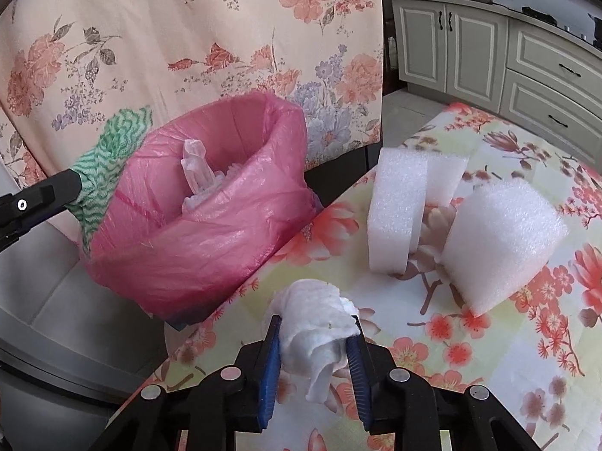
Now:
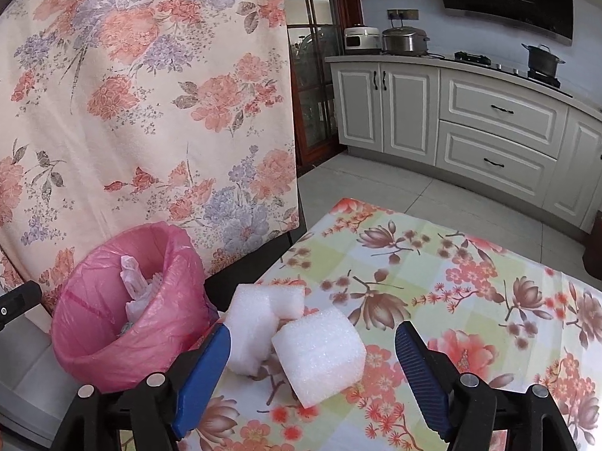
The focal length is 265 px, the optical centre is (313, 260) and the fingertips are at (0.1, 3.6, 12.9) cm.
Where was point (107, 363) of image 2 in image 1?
[164, 256]
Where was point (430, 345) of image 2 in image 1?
[577, 256]
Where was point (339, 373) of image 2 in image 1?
[541, 257]
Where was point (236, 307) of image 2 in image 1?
[387, 170]
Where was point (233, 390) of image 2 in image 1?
[368, 295]
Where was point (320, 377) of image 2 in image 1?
[528, 260]
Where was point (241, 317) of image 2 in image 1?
[397, 182]
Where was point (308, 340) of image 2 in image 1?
[518, 206]
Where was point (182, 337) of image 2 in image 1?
[282, 222]
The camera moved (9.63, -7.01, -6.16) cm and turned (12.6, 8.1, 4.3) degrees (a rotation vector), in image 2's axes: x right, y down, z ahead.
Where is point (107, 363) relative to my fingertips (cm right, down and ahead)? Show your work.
Same point in image 1: (164, 256)
Lens distortion: too large to triangulate
Estimated depth: about 19.4 cm
Right of the camera: about -21.0 cm
Down from the camera: about 10.6 cm
Offset = (right, down, depth) - fingertips = (-21.0, 10.6, 19.4) - (0.1, 3.6, 12.9) = (-21.1, 7.0, 6.5) cm
Between the fingers? no
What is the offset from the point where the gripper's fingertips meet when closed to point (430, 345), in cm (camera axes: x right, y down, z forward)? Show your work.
Same point in image 1: (577, 256)
Lens distortion: too large to triangulate
Estimated depth: about 23.8 cm
Right of the camera: about 11.7 cm
Down from the camera: about 8.6 cm
Offset = (right, down, depth) - fingertips = (11.7, 8.6, 23.8) - (0.1, 3.6, 12.9) = (11.6, 5.0, 10.9) cm
Between the fingers? no
